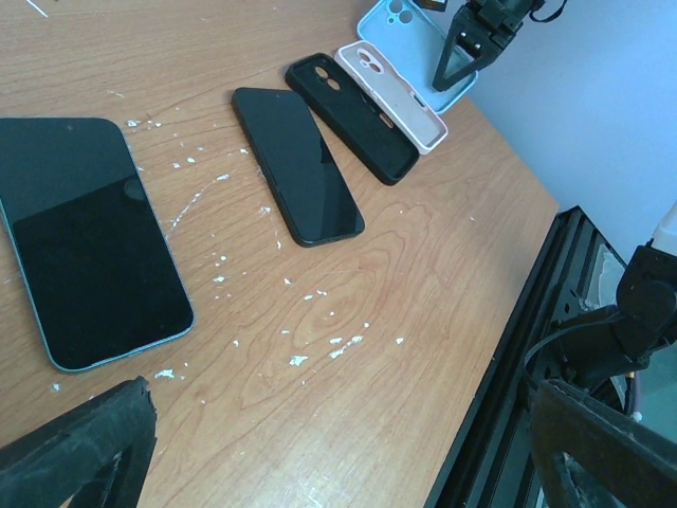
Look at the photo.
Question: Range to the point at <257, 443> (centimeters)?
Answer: 22.8

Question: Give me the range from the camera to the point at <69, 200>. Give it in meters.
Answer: 0.225

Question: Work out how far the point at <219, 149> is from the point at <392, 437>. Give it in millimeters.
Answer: 239

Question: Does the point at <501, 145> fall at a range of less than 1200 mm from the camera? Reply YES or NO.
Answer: YES

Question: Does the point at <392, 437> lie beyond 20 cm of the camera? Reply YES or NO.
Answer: YES

